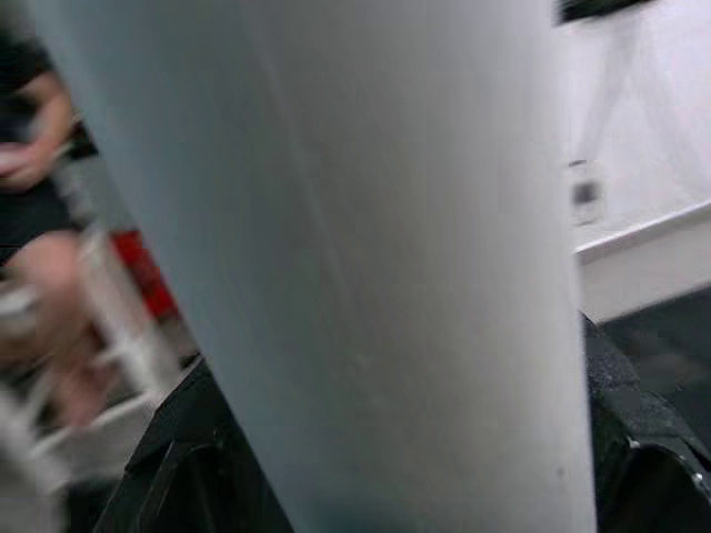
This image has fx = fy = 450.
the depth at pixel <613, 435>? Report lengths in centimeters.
6.1 cm.
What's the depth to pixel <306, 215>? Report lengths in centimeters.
4.5 cm.
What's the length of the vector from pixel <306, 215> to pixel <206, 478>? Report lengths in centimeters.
4.4 cm.
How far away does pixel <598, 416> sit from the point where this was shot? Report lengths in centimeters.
6.3 cm.
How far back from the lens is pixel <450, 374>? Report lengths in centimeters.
5.0 cm.
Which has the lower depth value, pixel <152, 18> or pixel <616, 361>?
Pixel <152, 18>.
